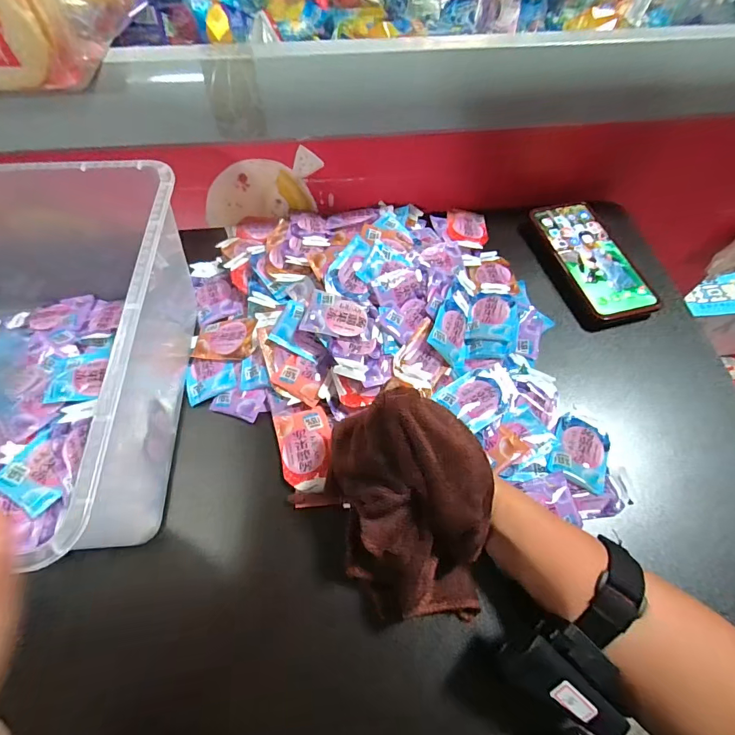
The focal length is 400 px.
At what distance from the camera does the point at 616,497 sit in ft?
1.110

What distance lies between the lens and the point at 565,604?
25.9 centimetres

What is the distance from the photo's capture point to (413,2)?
653 mm

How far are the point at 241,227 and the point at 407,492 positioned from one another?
1.224ft

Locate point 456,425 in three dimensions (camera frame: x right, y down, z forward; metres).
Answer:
(0.062, 0.041, 0.281)

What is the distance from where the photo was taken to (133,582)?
0.322 metres

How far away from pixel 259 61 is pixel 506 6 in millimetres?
530

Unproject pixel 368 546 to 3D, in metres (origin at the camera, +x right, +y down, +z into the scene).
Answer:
(0.001, 0.117, 0.265)

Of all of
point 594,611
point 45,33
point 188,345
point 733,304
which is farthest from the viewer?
point 733,304

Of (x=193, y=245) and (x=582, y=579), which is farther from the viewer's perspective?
(x=193, y=245)

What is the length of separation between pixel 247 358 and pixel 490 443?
0.235 m

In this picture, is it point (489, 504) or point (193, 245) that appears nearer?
point (489, 504)

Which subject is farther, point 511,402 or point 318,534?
point 511,402

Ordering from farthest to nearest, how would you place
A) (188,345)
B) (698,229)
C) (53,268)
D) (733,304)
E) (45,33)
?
(733,304)
(698,229)
(53,268)
(188,345)
(45,33)

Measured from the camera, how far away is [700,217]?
0.631 m

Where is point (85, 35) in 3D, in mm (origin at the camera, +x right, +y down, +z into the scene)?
(-225, -265, 322)

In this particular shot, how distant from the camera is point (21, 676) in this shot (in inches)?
10.42

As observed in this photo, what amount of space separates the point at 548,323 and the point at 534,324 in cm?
2.0

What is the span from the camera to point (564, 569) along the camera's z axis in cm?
26.2

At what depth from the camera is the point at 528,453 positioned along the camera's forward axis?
0.346 m

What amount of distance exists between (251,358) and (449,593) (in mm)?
259

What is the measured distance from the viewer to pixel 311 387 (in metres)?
0.368
